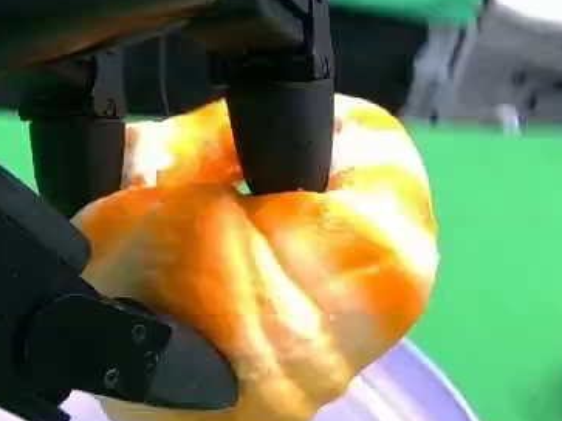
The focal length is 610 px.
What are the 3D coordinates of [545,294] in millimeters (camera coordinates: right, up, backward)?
(157, -50, -377)

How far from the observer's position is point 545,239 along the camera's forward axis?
17.18 inches

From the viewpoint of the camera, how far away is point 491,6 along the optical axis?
0.897 metres

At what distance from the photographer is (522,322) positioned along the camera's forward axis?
350 millimetres

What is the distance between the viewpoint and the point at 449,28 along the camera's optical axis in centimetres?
87.8

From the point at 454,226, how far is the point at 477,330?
0.352 ft

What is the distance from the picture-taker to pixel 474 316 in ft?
1.133

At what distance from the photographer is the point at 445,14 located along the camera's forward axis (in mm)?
849

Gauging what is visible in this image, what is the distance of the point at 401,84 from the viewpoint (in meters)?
0.903

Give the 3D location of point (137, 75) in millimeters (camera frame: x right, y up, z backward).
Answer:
(-188, 177, -776)

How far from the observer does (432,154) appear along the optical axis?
52.2 cm

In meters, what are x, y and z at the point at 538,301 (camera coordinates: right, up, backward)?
(0.150, -0.053, -0.371)

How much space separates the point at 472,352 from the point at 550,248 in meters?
0.145

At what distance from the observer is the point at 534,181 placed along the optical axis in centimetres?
51.6

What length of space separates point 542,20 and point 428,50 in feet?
0.715
